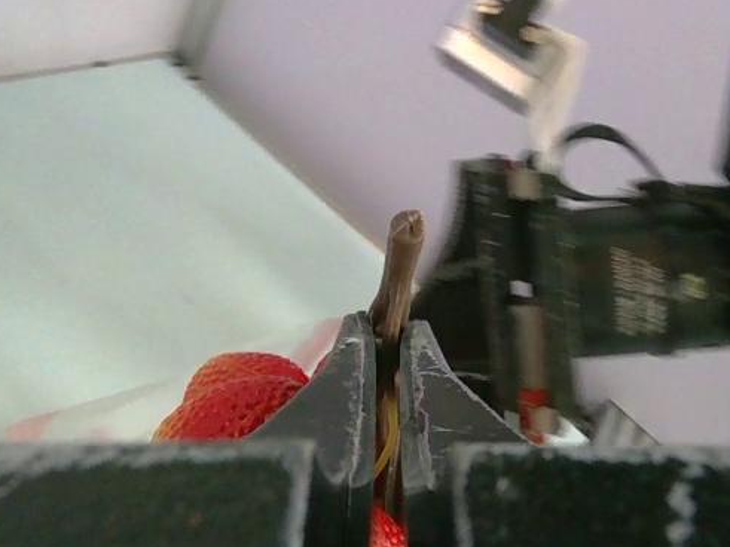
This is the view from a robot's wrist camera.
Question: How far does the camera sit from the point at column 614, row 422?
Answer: 75.0 cm

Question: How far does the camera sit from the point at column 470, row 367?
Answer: 23.6 cm

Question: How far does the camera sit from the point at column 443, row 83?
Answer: 72.5 cm

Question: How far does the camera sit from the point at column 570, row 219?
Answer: 21.4 cm

